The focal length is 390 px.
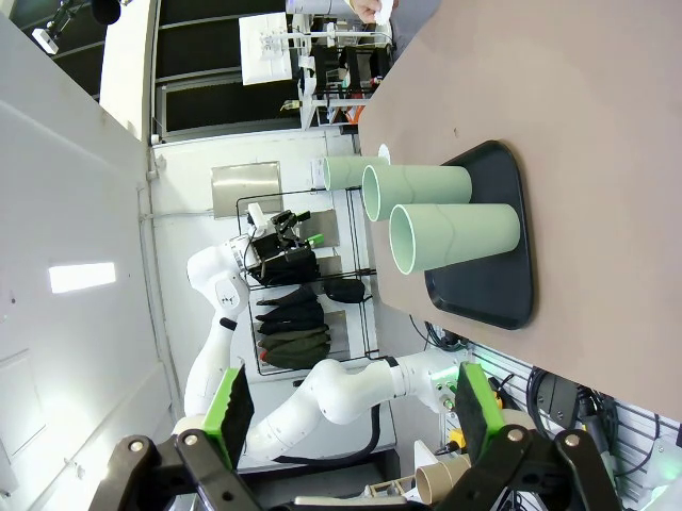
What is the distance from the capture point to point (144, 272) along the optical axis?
3591mm

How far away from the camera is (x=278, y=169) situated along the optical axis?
419.4 cm

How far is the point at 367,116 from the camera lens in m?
1.053

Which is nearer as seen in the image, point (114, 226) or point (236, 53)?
point (114, 226)

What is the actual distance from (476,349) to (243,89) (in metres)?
4.204

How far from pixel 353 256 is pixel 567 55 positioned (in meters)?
4.088

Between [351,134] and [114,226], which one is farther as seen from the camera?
[351,134]

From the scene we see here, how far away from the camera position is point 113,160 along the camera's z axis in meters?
2.800

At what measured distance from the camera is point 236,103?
409.0cm

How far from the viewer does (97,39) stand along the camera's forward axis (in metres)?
3.228

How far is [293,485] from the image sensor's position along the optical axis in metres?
4.525

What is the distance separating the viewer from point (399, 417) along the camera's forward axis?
4305 mm

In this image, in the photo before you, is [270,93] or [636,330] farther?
[270,93]

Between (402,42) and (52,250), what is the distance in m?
2.805

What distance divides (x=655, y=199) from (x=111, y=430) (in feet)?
9.816

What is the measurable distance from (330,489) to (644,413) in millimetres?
4948

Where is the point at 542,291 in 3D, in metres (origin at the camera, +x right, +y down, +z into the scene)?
(0.252, 0.027, 0.444)

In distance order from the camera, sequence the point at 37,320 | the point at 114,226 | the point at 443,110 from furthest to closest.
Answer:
the point at 114,226, the point at 37,320, the point at 443,110

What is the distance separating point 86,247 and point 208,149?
2.067 meters

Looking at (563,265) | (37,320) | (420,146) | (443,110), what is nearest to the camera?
(563,265)

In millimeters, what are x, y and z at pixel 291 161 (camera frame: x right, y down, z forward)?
(-579, -1223, 4221)

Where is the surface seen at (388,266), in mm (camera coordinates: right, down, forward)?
(126, -9, 1072)

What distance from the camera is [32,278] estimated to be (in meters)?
1.589
